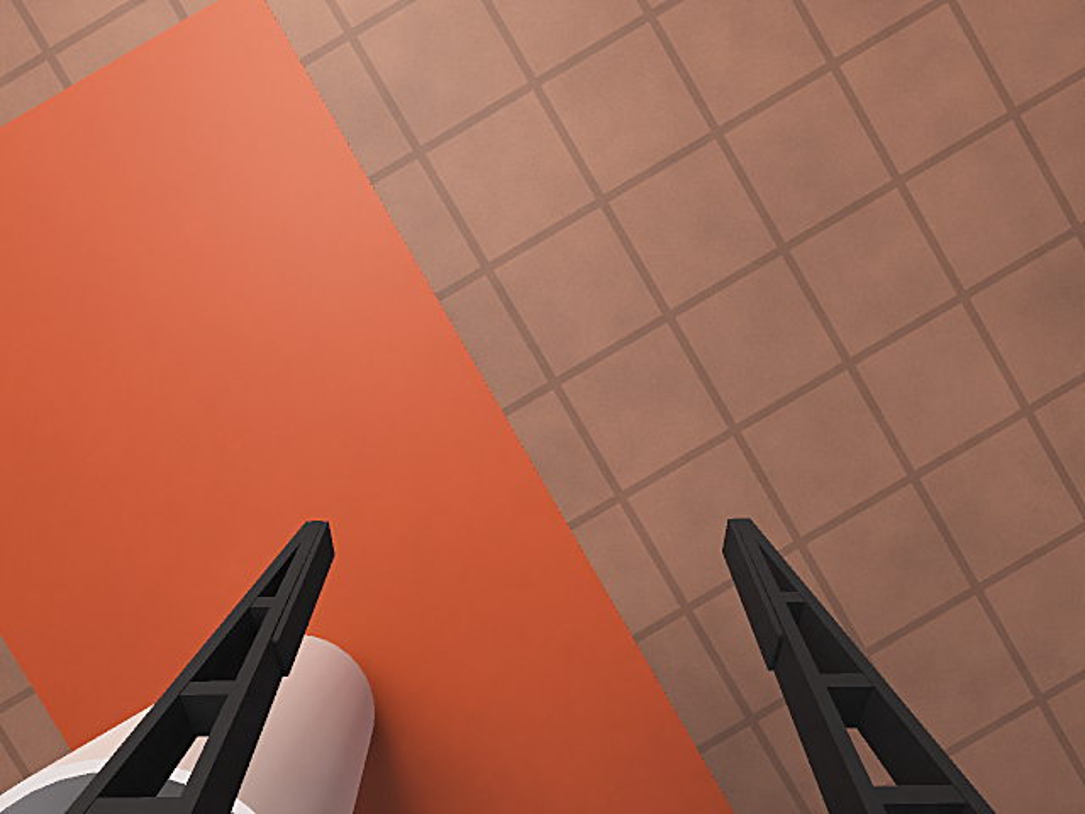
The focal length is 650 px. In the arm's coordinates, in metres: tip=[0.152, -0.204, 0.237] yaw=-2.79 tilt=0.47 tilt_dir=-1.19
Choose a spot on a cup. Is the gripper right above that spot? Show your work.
Cup: pixel (285, 762)
Going straight down, the gripper lands at: (534, 453)
Error right in the picture ≈ -0.064 m
Error up in the picture ≈ -0.071 m
Picture right, in the arm's axes = (cos(yaw), sin(yaw)) = (cos(-2.79), sin(-2.79)) = (-0.939, -0.344)
Picture up, in the arm's axes = (-sin(yaw), cos(yaw)) = (0.344, -0.939)
Move = error right × picture right + error up × picture up = -0.064 × (-0.939, -0.344) + (-0.071) × (0.344, -0.939) = (0.036, 0.089) m
New position = tip + move = (0.152, -0.204) + (0.036, 0.089) = (0.188, -0.115) m
Distance to move = √(0.036² + 0.089²) = 0.096 m
Lined up (within 0.02 m)? 0.096 ≥ 0.02, so no
